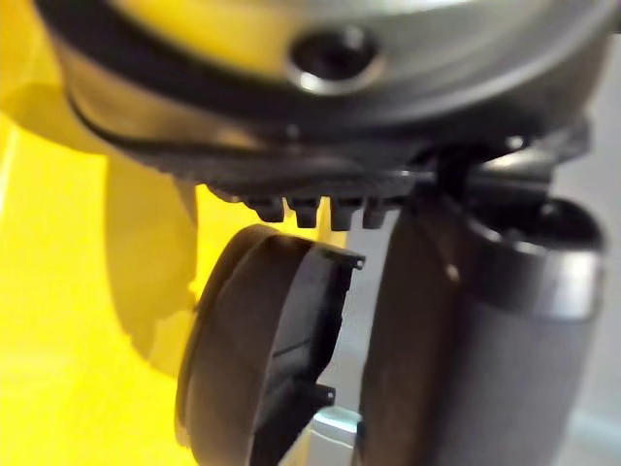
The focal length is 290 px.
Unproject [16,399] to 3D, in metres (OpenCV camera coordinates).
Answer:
(-0.076, 0.037, 0.070)

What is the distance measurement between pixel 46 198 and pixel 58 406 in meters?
0.059

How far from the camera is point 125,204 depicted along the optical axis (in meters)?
0.088

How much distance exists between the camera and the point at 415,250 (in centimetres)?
6.1

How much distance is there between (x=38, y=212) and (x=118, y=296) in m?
0.035

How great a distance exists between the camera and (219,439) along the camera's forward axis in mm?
134

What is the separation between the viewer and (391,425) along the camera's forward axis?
0.069 meters

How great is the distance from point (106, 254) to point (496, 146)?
10.3 cm

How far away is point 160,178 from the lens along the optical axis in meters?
0.098

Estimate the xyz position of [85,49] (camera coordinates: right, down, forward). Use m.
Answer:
(-0.034, -0.029, 0.041)

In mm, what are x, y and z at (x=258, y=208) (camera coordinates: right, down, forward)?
(-23, -15, 104)

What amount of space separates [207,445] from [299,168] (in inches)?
5.61

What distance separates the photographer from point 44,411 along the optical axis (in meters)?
0.078

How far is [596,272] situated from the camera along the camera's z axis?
46 mm

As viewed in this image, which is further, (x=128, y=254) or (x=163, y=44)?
(x=128, y=254)

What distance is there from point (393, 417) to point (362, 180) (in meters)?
0.056

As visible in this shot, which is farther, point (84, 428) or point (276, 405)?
point (276, 405)

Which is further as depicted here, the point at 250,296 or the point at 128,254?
the point at 250,296

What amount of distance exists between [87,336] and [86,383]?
0.052ft

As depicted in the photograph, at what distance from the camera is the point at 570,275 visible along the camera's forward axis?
0.045 m

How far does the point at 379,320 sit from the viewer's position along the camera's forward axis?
75mm

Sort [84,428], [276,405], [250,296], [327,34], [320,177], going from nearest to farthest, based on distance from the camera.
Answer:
[327,34], [320,177], [84,428], [250,296], [276,405]

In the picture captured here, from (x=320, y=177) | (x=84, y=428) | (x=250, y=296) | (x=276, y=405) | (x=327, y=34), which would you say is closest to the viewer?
(x=327, y=34)
